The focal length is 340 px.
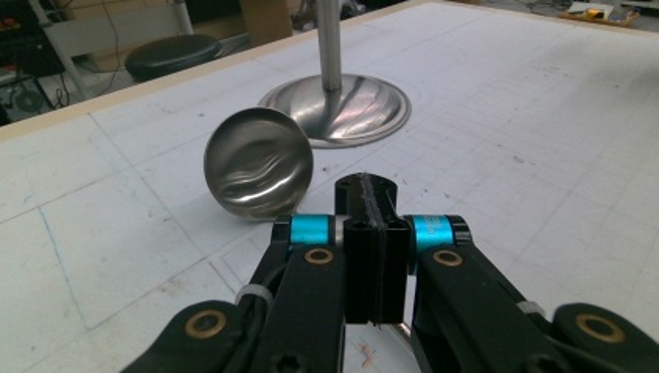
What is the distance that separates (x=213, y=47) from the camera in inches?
44.30

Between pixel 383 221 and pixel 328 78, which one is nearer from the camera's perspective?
pixel 383 221

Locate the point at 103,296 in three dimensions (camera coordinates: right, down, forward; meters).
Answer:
(-0.121, 0.058, 0.178)

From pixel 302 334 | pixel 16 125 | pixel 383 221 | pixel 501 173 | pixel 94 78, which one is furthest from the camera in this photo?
pixel 94 78

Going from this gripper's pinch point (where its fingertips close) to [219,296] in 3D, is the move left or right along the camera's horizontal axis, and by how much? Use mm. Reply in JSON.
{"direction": "left", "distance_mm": 67}

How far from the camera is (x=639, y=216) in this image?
205mm

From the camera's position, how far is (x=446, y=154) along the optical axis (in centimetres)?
26.3

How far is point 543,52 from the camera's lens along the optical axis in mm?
418

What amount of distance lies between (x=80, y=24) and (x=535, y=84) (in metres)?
1.973

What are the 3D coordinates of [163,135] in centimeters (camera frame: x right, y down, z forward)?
(-14.8, -4.5, 30.1)

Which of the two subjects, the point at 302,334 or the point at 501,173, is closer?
the point at 302,334

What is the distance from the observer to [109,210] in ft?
0.752

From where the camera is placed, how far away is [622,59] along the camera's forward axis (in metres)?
0.387

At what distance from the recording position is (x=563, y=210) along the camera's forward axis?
0.695 feet

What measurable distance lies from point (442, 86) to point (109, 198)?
322 mm

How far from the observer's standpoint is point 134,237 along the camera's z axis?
0.690ft

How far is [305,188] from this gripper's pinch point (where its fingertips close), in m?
0.110

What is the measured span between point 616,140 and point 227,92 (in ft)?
1.181

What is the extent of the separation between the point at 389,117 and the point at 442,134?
0.049 metres

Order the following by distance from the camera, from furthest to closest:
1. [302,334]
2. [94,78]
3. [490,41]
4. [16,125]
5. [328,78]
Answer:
[94,78], [490,41], [16,125], [328,78], [302,334]

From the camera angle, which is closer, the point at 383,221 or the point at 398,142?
the point at 383,221

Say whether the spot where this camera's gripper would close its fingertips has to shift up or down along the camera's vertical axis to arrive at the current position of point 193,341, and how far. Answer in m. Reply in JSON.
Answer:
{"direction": "down", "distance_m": 0.016}

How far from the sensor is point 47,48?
212.2cm

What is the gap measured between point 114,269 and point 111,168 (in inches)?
4.34

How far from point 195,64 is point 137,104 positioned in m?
0.828

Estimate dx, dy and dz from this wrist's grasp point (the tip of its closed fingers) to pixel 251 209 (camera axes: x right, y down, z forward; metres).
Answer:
(-0.057, 0.006, 0.092)

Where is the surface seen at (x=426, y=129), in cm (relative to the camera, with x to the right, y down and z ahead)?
(8.4, -4.9, 29.2)
